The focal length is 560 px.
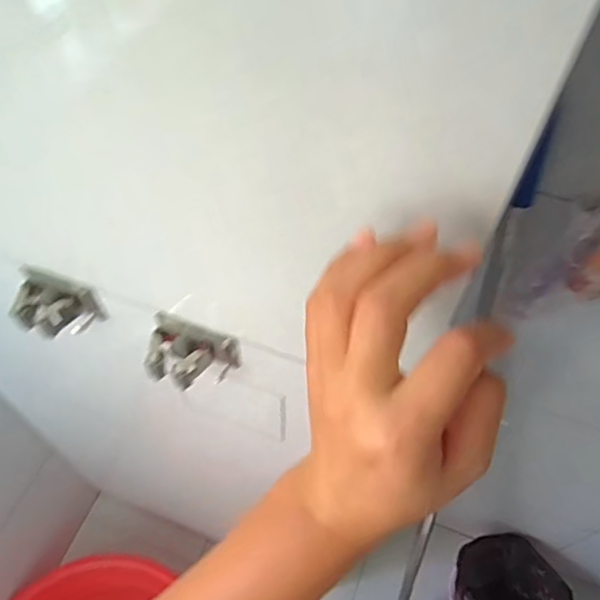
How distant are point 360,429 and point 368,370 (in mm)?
27

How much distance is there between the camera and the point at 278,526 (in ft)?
0.931

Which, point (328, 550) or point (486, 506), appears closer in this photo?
point (328, 550)

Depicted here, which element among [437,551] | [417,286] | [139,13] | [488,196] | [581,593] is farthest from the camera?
[437,551]

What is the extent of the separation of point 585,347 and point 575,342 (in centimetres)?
2.0

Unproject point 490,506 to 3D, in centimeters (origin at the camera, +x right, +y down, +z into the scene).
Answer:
(46.3, 50.4, 135.5)

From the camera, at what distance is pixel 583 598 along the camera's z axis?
130.4 cm

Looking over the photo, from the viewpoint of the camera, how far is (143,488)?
1.448 m

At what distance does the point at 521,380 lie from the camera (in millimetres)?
1176

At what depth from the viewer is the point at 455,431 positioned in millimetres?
248

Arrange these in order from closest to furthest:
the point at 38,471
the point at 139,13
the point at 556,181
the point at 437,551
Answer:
the point at 556,181
the point at 139,13
the point at 38,471
the point at 437,551

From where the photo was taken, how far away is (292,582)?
27.5 centimetres

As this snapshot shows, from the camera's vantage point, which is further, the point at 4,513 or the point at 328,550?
the point at 4,513

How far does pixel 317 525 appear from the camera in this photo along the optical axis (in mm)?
277

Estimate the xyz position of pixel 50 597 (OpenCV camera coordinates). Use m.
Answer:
(-0.598, 0.714, 1.309)

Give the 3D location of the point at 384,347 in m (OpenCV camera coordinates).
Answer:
(0.034, 0.019, 0.224)

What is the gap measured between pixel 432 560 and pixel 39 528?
3.210 ft

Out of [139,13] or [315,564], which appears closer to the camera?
[315,564]

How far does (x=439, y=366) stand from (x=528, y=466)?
1.165 meters

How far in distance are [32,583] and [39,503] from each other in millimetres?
258

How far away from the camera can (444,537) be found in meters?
1.476

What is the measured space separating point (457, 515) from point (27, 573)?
3.413 ft

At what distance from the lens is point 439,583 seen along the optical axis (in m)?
1.440
